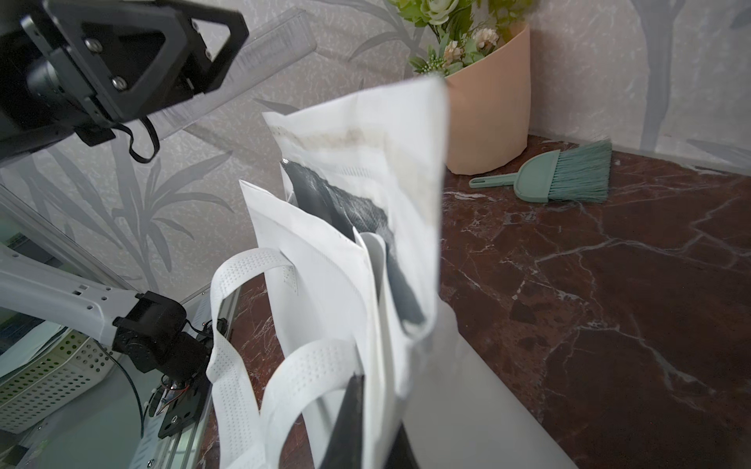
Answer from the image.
### depth from camera for the bag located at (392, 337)
Report lengths in mm. Roughly is fine.
73 millimeters.

### Exercise: find the lateral displacement from the fingertips to the bag. Report lengths in mm. Roughly is fine.
Right by 6 millimeters.

